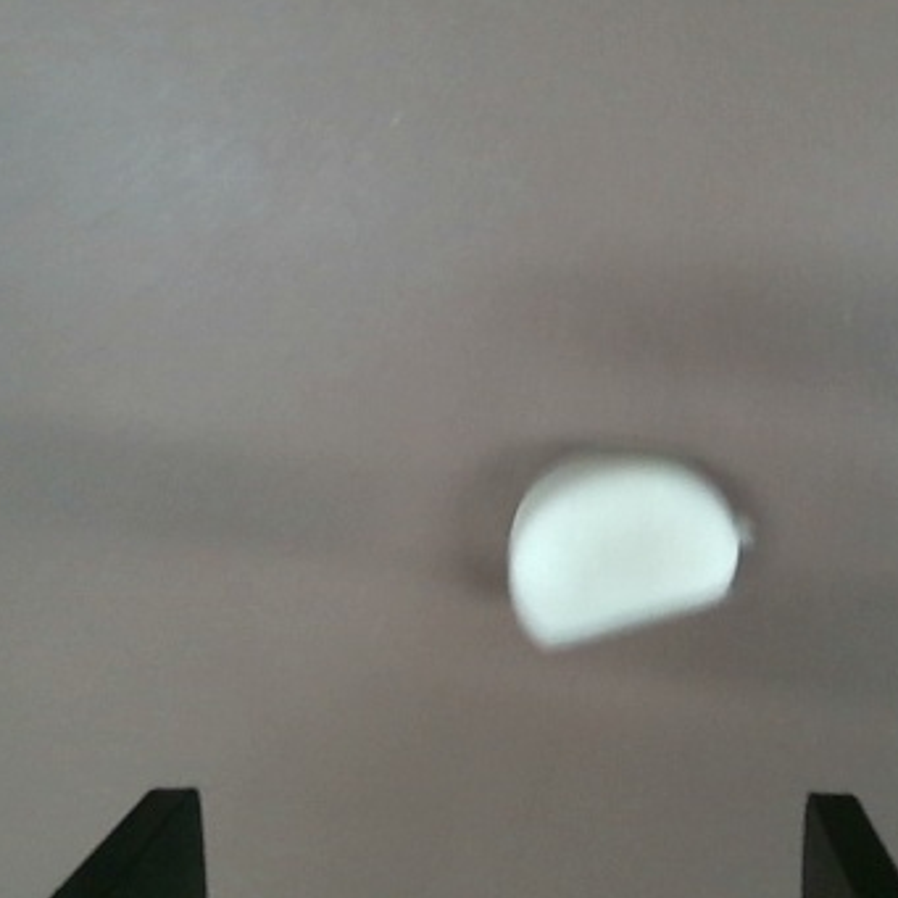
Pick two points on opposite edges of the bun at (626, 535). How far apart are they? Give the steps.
Real size ≈ 6.2 cm
Opposite edges: (506, 570), (731, 505)
Size in pixels = √((731 − 506)² + (570 − 505)²) = 234 px
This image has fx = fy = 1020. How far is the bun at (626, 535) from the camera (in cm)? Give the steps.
Distance = focal length × real size / size in pixels = 1020 × 6.2 / 234 = 27.0 cm
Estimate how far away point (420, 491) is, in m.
0.298
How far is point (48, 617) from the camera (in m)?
0.303
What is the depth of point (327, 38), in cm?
27.1
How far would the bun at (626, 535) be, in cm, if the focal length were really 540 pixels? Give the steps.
Distance = focal length × real size / size in pixels = 540 × 6.2 / 234 = 14.3 cm
